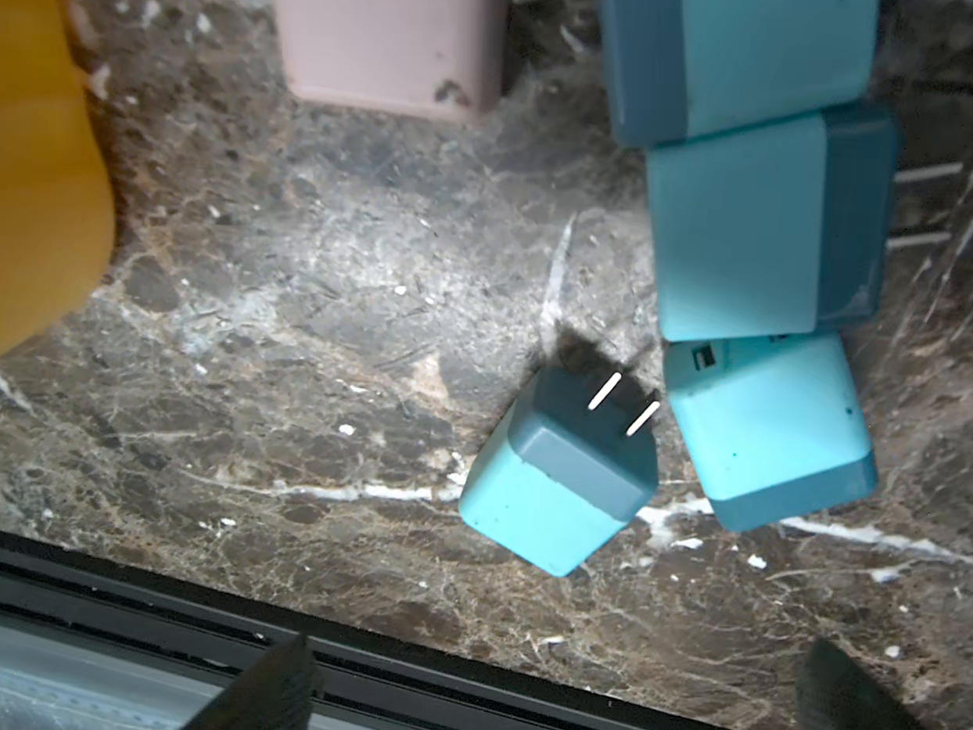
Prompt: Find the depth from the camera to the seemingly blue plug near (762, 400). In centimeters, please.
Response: 12.3 centimeters.

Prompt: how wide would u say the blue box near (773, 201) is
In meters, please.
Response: 0.045 meters.

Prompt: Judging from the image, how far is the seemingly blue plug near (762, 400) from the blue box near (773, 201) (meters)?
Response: 0.043 meters.

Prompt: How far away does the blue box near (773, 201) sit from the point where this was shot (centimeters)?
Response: 10.1 centimeters.

